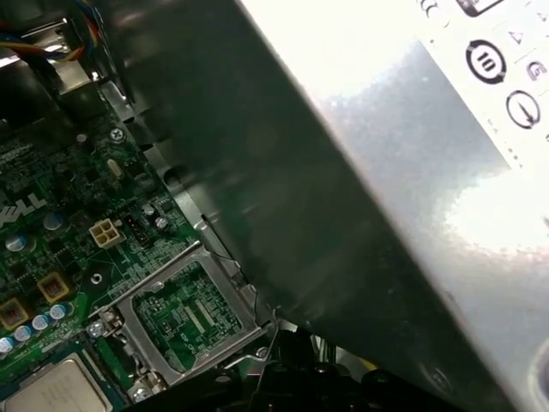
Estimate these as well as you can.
Question: How far apart are the spot at pixel <111, 383> and the spot at pixel <115, 392> in real space, point to point? (in m)
Answer: 0.005 meters

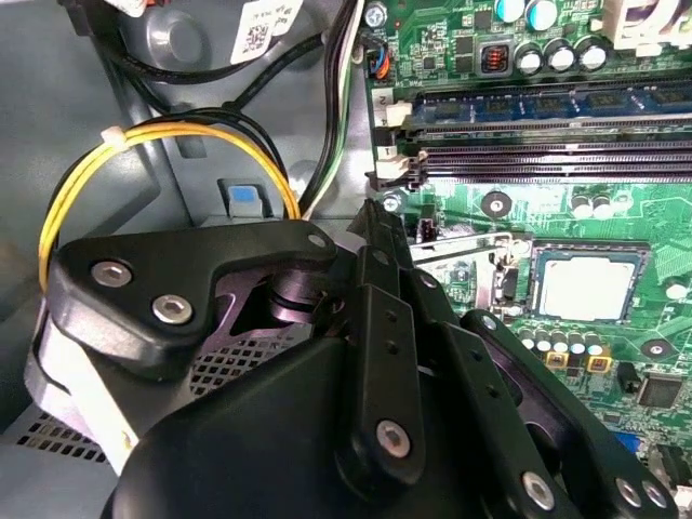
Question: How far apart are the spot at pixel <638, 318> and the spot at pixel <188, 81> in real space, point to point? (in m)
Answer: 0.203 meters

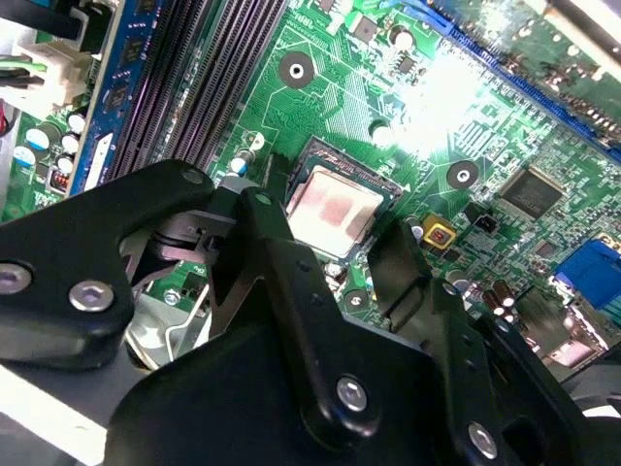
Question: How far apart are the spot at pixel <602, 209> and the spot at pixel <343, 185> in real space, point to point? (in m)
Answer: 0.109 meters

